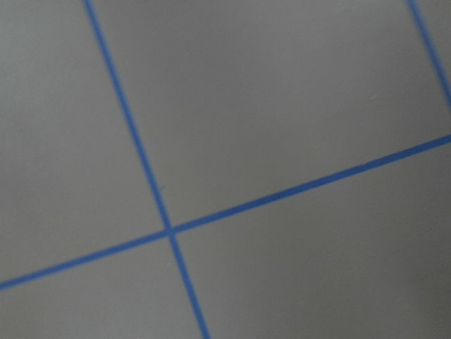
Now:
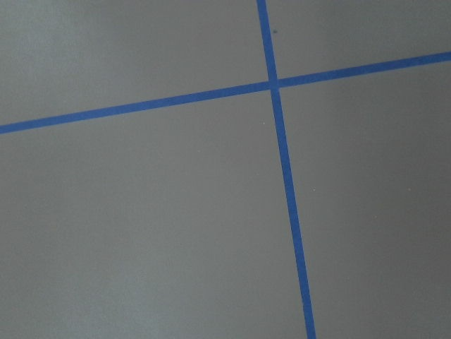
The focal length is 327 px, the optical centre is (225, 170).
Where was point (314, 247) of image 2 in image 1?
out of view
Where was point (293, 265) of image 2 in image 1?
out of view
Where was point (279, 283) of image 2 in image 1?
out of view
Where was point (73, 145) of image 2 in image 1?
[14, 296]
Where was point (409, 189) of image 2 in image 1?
[309, 294]
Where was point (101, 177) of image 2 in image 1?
[42, 321]
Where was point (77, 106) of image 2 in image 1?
[12, 262]
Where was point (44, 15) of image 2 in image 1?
out of view
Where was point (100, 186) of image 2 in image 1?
[42, 330]
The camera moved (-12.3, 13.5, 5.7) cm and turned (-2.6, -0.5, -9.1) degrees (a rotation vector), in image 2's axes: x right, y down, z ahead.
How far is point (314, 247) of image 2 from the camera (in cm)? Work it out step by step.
Same point in image 1: out of view, so can't triangulate
Depth by eye ~ 38.4 cm
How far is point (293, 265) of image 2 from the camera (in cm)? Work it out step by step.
Same point in image 1: out of view, so can't triangulate
Depth by eye ~ 38.6 cm
